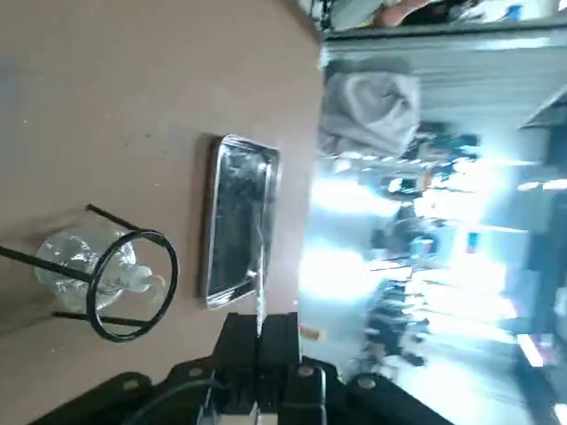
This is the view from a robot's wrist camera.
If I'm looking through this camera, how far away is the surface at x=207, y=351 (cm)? 57.3
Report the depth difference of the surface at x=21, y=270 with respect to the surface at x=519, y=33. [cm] -41.0
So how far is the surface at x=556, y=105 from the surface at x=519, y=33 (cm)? 554.8
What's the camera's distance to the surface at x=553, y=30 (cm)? 68.9
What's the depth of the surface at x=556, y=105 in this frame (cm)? 498.6
